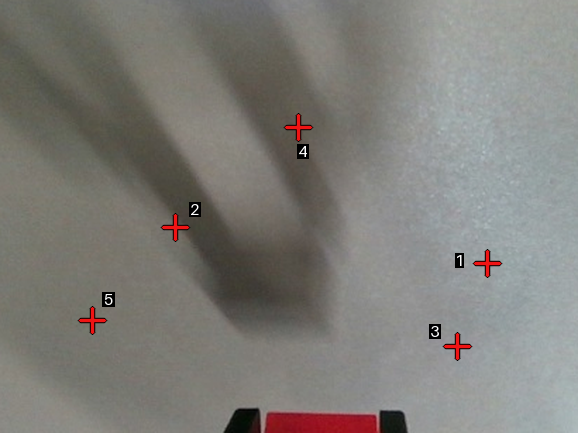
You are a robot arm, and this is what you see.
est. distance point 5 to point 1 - 14.3cm
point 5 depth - 20.7cm
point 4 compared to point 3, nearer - point 4
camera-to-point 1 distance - 17.8cm
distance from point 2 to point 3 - 11.2cm
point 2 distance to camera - 18.5cm
